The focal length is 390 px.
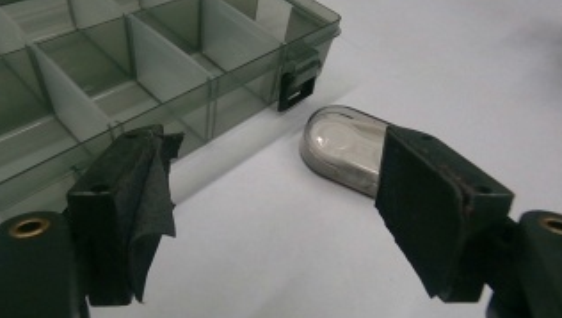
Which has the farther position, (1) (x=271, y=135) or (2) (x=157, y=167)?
(1) (x=271, y=135)

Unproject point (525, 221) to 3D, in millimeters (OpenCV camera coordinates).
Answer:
(46, 12, 75)

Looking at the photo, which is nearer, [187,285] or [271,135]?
[187,285]

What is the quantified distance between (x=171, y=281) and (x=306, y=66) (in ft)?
0.423

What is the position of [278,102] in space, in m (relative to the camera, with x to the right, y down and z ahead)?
(-0.002, -0.033, 0.231)

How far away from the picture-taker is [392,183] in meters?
0.103

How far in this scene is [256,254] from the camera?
0.164 m

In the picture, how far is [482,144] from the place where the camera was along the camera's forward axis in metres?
0.245

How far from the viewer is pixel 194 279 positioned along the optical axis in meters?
0.151

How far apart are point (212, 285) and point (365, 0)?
284 millimetres

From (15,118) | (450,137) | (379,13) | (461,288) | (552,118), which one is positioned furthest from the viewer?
(379,13)

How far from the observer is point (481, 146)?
0.797ft

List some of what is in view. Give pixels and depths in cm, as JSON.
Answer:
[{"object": "case", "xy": [340, 150], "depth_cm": 19.1}]

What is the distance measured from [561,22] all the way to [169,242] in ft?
1.392

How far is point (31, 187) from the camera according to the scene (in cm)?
12.4

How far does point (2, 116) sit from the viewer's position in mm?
169

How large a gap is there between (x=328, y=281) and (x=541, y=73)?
0.268 metres

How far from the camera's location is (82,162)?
0.434 ft
